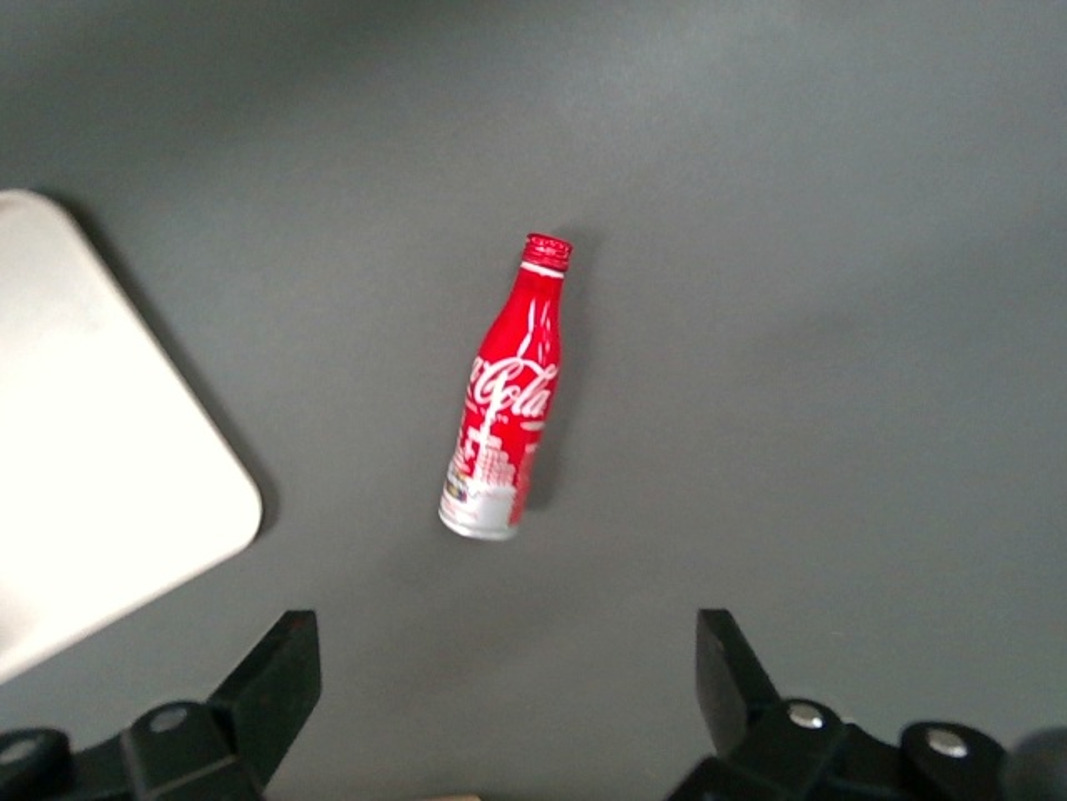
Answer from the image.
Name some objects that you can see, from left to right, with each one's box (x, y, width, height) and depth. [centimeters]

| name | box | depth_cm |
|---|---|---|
| white tray | [0, 190, 262, 491] | 43.6 |
| red coca-cola bottle | [440, 234, 132, 307] | 36.7 |

